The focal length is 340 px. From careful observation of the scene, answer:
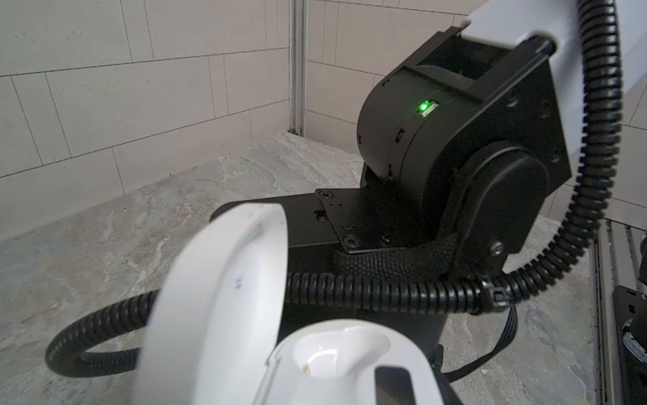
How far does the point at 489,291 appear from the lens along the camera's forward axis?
11.4 cm

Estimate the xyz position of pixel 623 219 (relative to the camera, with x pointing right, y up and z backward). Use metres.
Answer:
(0.561, -0.029, -0.596)

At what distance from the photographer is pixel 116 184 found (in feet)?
2.087

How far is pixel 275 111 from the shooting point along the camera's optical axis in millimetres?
894

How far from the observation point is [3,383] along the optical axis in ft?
1.110

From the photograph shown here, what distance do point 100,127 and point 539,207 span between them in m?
0.654

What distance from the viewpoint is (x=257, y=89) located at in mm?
820

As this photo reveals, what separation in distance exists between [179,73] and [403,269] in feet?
2.169

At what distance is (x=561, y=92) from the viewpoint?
116 millimetres

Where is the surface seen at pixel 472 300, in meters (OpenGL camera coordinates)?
(0.052, -0.032, -0.115)

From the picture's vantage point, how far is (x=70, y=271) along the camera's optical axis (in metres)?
0.460

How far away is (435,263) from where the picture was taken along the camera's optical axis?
12.2cm

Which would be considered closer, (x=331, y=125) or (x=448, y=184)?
(x=448, y=184)

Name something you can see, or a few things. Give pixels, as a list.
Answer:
- white charging case (329, 399)

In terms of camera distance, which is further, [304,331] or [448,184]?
[448,184]

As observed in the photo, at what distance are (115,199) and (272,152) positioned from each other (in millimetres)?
320

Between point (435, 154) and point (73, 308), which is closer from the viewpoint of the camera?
point (435, 154)

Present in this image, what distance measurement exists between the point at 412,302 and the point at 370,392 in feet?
0.170
